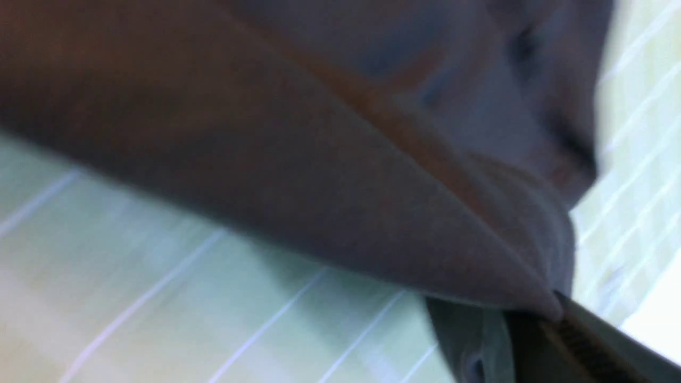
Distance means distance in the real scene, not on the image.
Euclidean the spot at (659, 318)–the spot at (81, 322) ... 48.0 cm
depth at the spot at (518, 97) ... 25.4 cm
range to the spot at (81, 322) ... 16.3 cm
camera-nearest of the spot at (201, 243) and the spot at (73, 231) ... the spot at (73, 231)
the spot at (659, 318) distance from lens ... 45.0 cm
